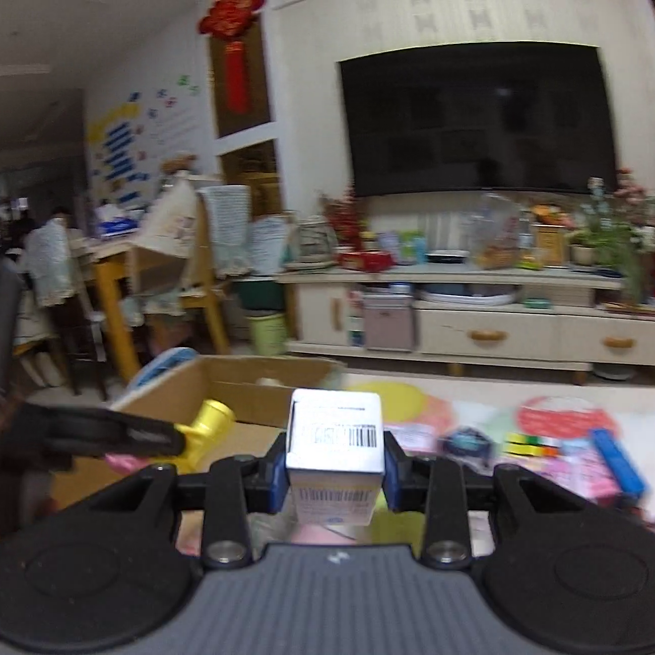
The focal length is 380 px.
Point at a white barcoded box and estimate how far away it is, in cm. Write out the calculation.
Location: (337, 433)
Edge pixels: (286, 456), (384, 459)
Size in pixels = √((384 - 286)² + (459 - 456)²) = 98 px
Real size ≈ 3.0 cm
Distance from the camera = focal length × real size / size in pixels = 380 × 3.0 / 98 = 11.6 cm
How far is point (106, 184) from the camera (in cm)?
218.7
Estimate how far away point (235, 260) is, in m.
1.615
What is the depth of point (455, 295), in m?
1.355
